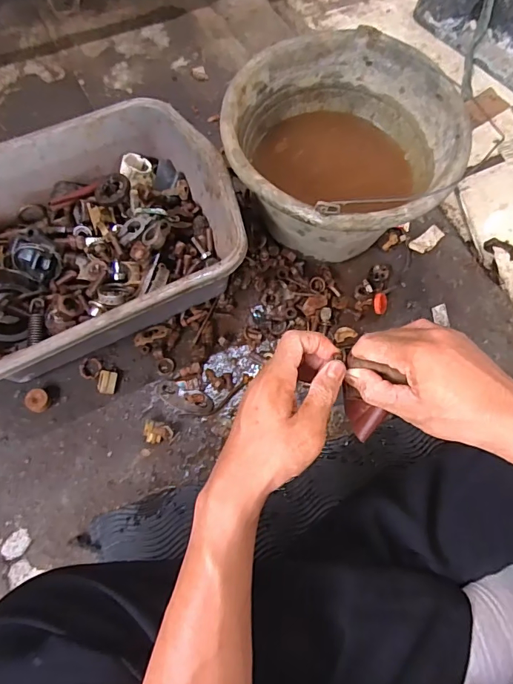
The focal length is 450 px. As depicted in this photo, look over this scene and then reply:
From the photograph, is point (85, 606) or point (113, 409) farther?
point (113, 409)

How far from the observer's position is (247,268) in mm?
579

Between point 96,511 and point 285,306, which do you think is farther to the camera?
point 285,306

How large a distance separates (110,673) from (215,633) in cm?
7.5

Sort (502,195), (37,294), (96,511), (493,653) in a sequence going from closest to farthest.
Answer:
(493,653) → (96,511) → (37,294) → (502,195)

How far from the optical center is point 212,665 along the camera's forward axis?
0.265 m

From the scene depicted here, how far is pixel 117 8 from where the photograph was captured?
29.30 inches

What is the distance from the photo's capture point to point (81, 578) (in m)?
0.327

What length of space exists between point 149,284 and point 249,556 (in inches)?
12.32

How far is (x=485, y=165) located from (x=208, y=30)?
49.5 cm

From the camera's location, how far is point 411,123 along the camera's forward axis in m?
0.523

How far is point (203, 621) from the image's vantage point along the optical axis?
0.276m

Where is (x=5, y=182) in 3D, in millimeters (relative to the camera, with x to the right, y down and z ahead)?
(-288, -183, 512)

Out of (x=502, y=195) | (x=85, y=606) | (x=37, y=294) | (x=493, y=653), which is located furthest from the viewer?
(x=502, y=195)

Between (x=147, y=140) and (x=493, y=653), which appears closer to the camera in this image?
(x=493, y=653)

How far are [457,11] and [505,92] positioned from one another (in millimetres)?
153

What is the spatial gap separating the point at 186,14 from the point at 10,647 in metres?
0.864

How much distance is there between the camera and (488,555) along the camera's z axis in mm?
392

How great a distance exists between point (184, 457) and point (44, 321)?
8.98 inches

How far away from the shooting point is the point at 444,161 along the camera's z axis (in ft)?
1.555

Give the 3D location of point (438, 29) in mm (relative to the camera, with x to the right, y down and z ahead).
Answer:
(314, -539, 770)

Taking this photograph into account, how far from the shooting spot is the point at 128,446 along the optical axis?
1.673 feet

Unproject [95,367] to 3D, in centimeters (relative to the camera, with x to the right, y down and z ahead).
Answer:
(-19.3, 3.1, 53.5)
